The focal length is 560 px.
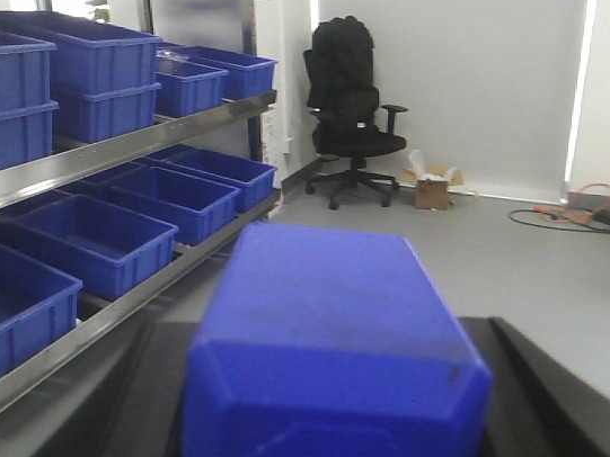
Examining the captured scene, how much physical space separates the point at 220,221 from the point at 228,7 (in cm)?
116.1

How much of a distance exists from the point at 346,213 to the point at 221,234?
988 mm

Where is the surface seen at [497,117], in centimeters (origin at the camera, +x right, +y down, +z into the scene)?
(114.6, -66.2, 326.4)

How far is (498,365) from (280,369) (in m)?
0.040

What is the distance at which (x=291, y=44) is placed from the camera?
3325mm

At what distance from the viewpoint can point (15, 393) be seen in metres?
1.494

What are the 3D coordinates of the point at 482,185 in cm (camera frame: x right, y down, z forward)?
(109.7, -27.0, 341.8)

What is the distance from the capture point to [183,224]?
221.7cm

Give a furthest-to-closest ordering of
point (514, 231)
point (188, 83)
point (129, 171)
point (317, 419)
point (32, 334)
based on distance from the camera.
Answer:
point (514, 231), point (129, 171), point (188, 83), point (32, 334), point (317, 419)

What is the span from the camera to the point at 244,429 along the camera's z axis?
69 mm

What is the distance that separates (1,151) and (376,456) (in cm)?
153.3

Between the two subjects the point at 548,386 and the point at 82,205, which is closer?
the point at 548,386

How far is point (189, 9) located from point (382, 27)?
46.88 inches

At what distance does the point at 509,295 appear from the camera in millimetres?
2261

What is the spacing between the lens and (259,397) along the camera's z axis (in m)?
0.069

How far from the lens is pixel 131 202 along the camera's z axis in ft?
7.420

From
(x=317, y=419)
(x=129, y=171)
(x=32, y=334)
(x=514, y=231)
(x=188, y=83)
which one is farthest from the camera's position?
(x=514, y=231)

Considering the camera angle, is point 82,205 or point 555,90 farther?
point 555,90

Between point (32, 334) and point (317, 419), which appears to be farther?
point (32, 334)

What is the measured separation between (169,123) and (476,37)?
202.9 cm

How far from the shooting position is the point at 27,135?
1446mm

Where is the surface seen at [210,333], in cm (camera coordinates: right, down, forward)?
(-1.3, 1.4, 7.8)

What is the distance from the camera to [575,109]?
10.050 ft
